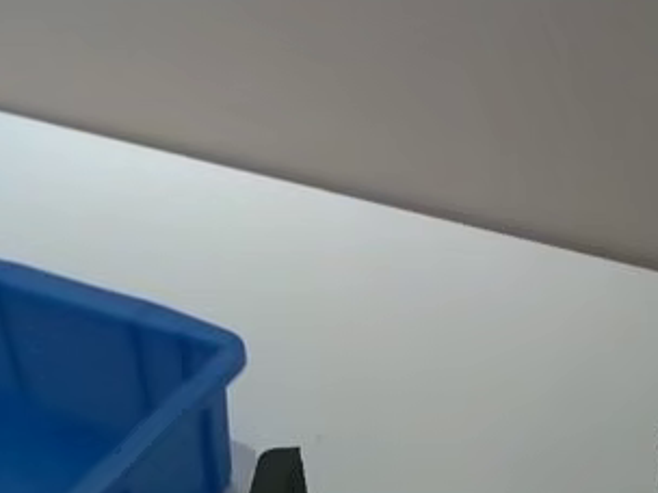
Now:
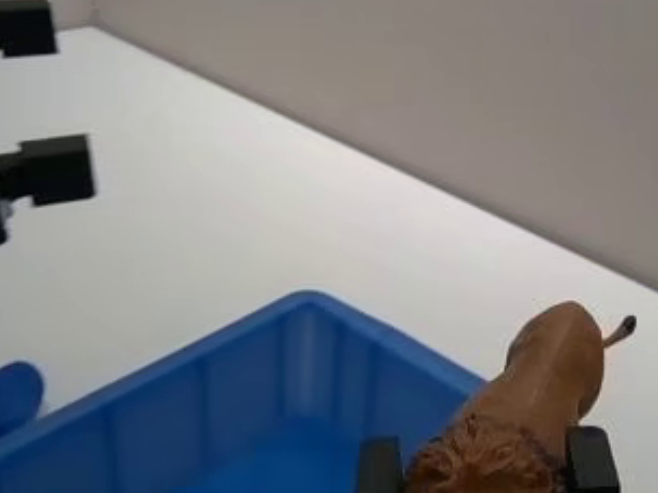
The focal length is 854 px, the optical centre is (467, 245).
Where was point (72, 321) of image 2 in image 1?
out of view
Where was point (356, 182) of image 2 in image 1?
[17, 149]
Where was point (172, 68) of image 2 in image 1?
out of view
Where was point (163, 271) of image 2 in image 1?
out of view
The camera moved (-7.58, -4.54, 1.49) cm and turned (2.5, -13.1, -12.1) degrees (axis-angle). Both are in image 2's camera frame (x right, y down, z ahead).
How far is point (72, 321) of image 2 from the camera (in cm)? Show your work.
Same point in image 1: out of view, so can't triangulate
Estimated depth ≈ 47.6 cm
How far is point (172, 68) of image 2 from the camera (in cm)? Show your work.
Same point in image 1: out of view, so can't triangulate
Estimated depth ≈ 81.6 cm
